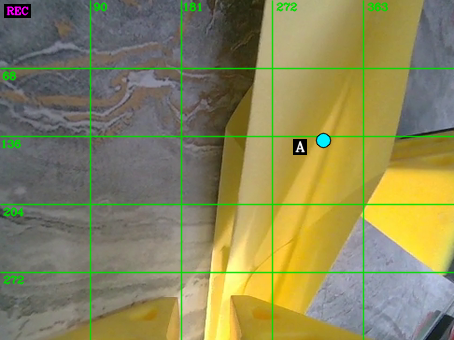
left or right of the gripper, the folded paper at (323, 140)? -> I'd say right.
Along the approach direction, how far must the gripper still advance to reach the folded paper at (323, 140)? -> 4.4 cm forward.
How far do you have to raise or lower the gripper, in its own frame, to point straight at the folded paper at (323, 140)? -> Shift 3.1 cm up to line up.
